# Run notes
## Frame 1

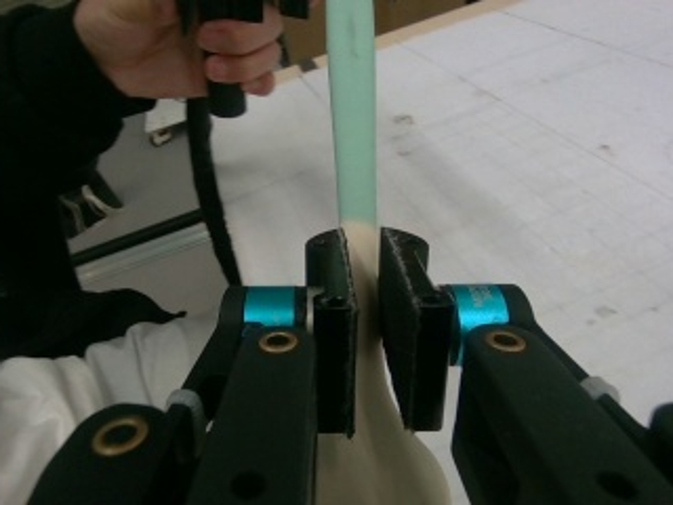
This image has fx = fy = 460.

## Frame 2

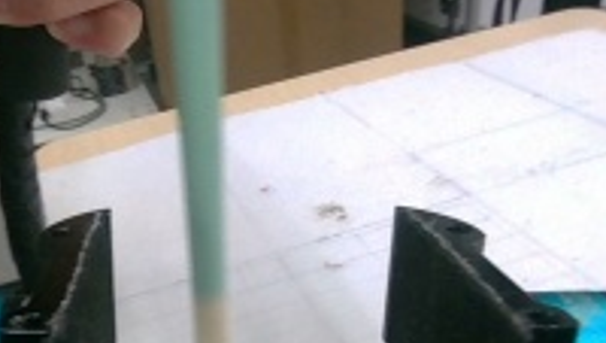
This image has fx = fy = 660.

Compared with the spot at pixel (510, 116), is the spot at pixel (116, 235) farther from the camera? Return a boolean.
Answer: False
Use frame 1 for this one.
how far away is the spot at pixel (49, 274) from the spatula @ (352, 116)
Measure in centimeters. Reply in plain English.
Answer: Going straight from the spatula @ (352, 116) to the spot at pixel (49, 274) covers 41.7 centimetres.
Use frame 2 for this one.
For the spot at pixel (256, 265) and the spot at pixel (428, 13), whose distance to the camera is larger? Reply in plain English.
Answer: Between the spot at pixel (256, 265) and the spot at pixel (428, 13), the one lying at greater depth is the spot at pixel (428, 13).
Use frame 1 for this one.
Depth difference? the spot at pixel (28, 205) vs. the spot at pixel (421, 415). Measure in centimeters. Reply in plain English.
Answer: Behind the spot at pixel (421, 415), at a greater camera distance, sits the spot at pixel (28, 205), by 27.7 centimetres.
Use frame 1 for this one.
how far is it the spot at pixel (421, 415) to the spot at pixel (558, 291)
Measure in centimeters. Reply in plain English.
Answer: The segment joining the spot at pixel (421, 415) and the spot at pixel (558, 291) has a length of 18.3 centimetres.
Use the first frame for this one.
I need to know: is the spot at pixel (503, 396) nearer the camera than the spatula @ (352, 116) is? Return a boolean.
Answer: True
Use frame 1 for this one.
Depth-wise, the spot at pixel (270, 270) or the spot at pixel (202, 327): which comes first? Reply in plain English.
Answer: Between the spot at pixel (270, 270) and the spot at pixel (202, 327), the lens is nearest to the spot at pixel (270, 270).
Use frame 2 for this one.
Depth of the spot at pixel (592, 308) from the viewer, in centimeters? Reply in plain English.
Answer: The distance between the lens and the spot at pixel (592, 308) is 8.8 centimetres.
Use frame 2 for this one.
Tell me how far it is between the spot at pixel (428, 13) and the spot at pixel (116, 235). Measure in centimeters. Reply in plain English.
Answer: The spot at pixel (116, 235) lies at a distance from the spot at pixel (428, 13) of about 219.9 centimetres.
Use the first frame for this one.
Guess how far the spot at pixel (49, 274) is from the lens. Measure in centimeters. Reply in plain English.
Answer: Measured from the camera, the spot at pixel (49, 274) is 41.7 centimetres away.
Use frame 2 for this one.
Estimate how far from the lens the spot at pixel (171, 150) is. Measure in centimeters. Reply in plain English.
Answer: By my estimate, the spot at pixel (171, 150) is 50.5 centimetres from the camera.
